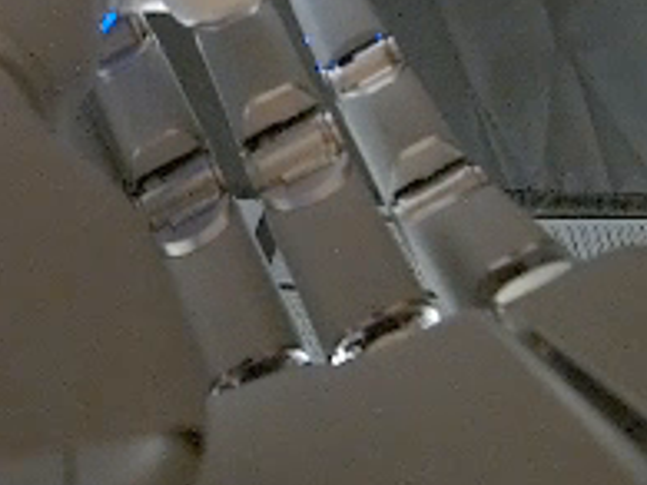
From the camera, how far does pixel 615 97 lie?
0.752m

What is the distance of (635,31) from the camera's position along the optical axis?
68.6 centimetres

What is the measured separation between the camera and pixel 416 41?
76.2cm

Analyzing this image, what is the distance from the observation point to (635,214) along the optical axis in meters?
0.873

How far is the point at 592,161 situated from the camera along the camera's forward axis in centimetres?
82.7

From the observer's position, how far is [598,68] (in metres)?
0.727
